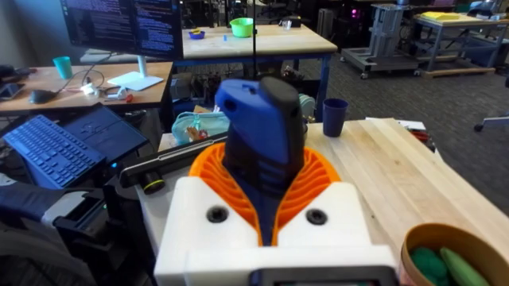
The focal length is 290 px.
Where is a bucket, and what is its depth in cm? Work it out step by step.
Pixel: (241, 24)
Endpoints: (231, 27), (252, 27)
Size in pixels = 252 - 231 = 21 px
Actual size ≈ 17.5 cm
Distance from the camera = focal length * actual size / size in pixels = 290 * 17.5 / 21 = 241.7 cm
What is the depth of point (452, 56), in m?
4.34
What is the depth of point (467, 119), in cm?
291.3
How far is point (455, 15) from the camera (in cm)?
400.0
